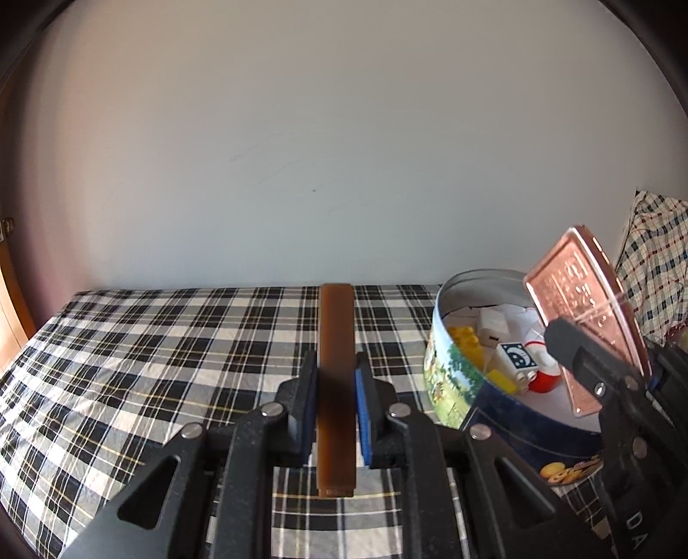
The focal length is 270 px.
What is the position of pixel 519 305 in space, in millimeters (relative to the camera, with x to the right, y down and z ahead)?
(258, 17, 307)

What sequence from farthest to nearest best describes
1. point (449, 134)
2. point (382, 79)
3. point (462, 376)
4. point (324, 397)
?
point (449, 134)
point (382, 79)
point (462, 376)
point (324, 397)

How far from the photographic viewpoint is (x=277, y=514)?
117 millimetres

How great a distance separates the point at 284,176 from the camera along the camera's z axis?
0.326 metres

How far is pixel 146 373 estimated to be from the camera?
0.694ft

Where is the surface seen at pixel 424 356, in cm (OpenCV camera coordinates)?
(8.9, 6.3, 25.3)

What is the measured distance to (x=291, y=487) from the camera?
13.6 cm

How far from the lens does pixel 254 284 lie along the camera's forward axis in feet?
1.272

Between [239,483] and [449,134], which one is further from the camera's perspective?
[449,134]

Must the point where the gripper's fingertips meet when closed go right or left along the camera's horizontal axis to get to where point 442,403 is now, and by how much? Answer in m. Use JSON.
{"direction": "right", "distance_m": 0.082}

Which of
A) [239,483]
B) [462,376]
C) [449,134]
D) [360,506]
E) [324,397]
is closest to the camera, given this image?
[239,483]

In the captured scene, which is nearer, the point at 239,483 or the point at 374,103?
the point at 239,483

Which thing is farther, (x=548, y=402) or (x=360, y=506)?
(x=548, y=402)

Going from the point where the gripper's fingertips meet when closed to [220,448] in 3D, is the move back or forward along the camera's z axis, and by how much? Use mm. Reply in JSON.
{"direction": "back", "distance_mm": 68}

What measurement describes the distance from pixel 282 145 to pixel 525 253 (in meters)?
0.446

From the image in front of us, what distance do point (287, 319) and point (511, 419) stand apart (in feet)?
0.832

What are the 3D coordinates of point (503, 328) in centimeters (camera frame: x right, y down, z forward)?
(18.5, 3.8, 24.8)

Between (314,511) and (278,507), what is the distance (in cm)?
2.2

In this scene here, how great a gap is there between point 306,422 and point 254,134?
1.156 feet

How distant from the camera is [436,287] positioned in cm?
38.8

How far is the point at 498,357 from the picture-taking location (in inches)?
7.93

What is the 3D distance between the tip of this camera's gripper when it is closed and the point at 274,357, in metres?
0.137

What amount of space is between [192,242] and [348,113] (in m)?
0.291

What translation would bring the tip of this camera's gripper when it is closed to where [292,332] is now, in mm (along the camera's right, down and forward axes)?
(-48, 8, 155)

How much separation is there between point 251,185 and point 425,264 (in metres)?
0.282

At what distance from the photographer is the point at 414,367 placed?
0.784 feet

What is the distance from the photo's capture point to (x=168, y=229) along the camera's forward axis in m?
0.342
